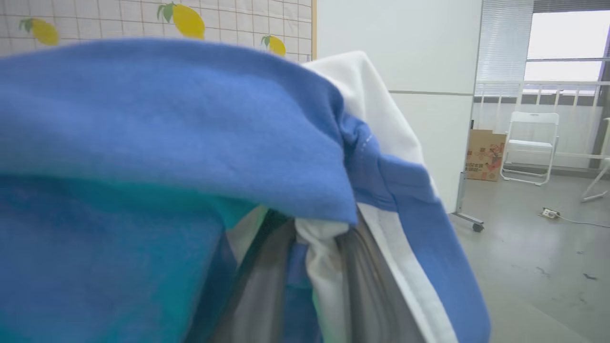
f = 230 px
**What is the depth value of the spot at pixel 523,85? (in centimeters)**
238.6 cm

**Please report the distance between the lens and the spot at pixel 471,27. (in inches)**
52.7 in

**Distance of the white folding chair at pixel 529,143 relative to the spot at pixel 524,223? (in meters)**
1.357 m

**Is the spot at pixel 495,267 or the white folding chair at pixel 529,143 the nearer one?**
the spot at pixel 495,267

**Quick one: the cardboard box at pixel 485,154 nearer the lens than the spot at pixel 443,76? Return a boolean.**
false

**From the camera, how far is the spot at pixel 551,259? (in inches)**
43.9 in

